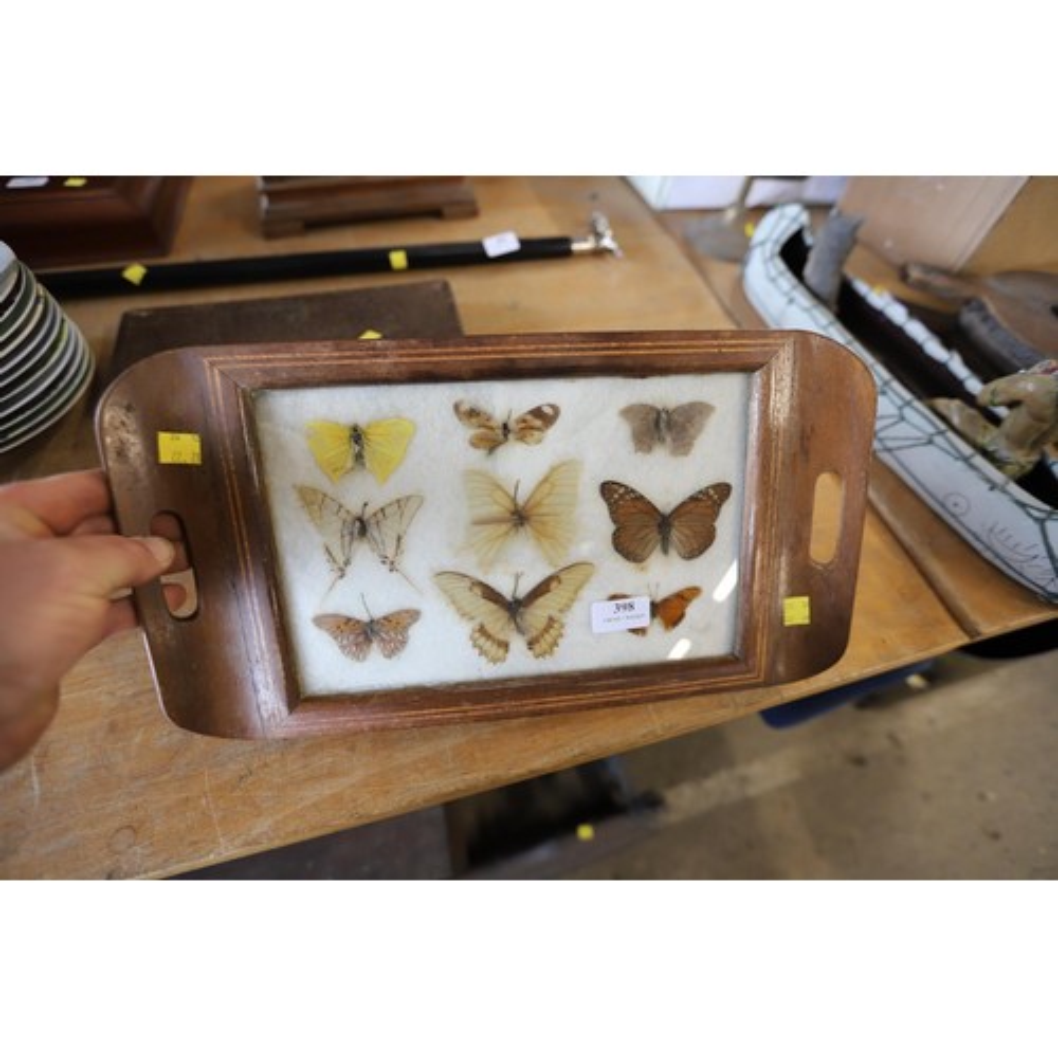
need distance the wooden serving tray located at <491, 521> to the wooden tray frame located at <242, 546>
Around 5.4 in, point to point.
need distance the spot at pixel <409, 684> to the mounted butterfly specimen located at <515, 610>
Around 2.9 in, point to point.
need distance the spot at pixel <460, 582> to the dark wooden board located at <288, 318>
Around 12.9 in, point to point.
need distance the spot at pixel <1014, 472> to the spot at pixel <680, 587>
Around 11.0 in, point to point.
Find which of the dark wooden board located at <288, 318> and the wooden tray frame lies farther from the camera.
Probably the dark wooden board.
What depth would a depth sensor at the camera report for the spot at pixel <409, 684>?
16.9 in, roughly.
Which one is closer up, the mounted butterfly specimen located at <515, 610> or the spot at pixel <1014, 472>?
Looks like the mounted butterfly specimen located at <515, 610>.
